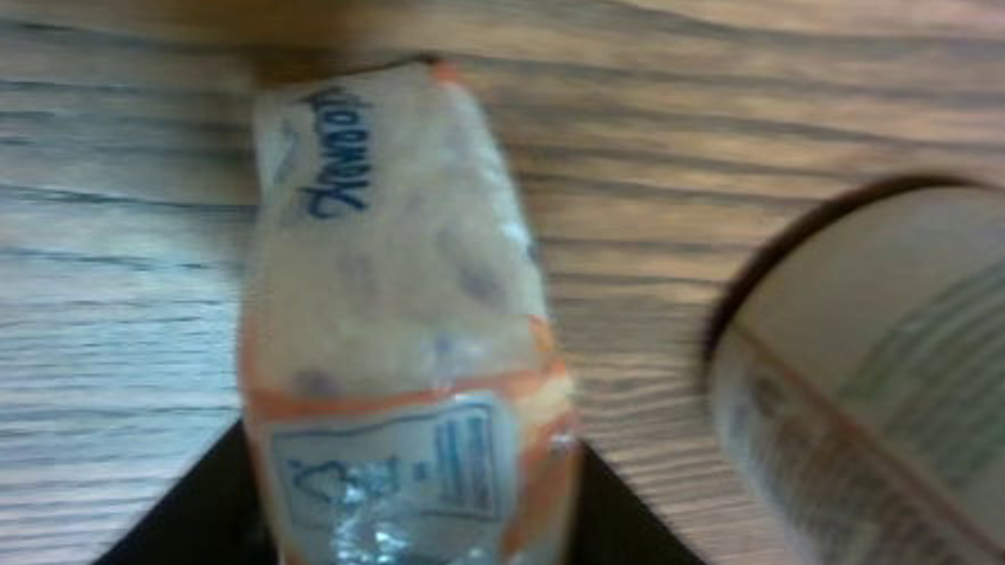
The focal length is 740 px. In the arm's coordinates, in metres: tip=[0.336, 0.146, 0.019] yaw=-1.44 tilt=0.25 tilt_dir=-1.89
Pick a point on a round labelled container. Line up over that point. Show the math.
Round labelled container: pixel (933, 383)
Going straight down, the gripper lands at: (378, 322)
Offset right in the picture ≈ 0.066 m
Offset up in the picture ≈ 0.008 m, after correcting for the viewing angle (in raw pixels, the point is below the landing spot)
Picture right, in the arm's axes = (cos(yaw), sin(yaw)) = (cos(-1.44), sin(-1.44)) = (0.130, -0.991)
Picture up, in the arm's axes = (-sin(yaw), cos(yaw)) = (0.991, 0.130)
Move = offset right × picture right + offset up × picture up = 0.066 × (0.130, -0.991) + 0.008 × (0.991, 0.130) = (0.017, -0.064) m
Target = tip + move = (0.336, 0.146) + (0.017, -0.064) = (0.353, 0.082) m
Distance to move = √(0.017² + (-0.064)²) = 0.066 m
Lined up before the move (within 0.02 m)? 0.066 ≥ 0.02, so no
